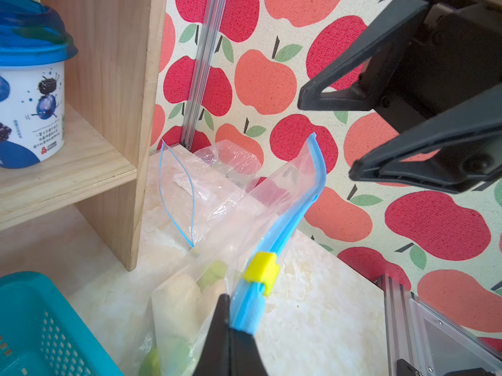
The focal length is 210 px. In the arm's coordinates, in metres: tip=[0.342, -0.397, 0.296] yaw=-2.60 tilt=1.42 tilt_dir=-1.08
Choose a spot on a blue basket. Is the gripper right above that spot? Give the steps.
Blue basket: at (13, 329)
Where the gripper would land: (230, 302)
Error right in the picture ≈ -0.178 m
Error up in the picture ≈ 0.053 m, ignoring height (the point only appears below the landing spot because of the viewpoint)
Picture right, in the arm's axes = (cos(yaw), sin(yaw)) = (cos(-2.60), sin(-2.60)) = (-0.857, -0.516)
Picture up, in the arm's axes = (-sin(yaw), cos(yaw)) = (0.516, -0.857)
Move = error right * picture right + error up * picture up = -0.178 * (-0.857, -0.516) + 0.053 * (0.516, -0.857) = (0.180, 0.046) m
New position = tip + move = (0.342, -0.397) + (0.180, 0.046) = (0.522, -0.351) m
Length of the move = sqrt(0.180^2 + 0.046^2) = 0.186 m
Lined up (within 0.02 m)? 0.186 >= 0.02, so no
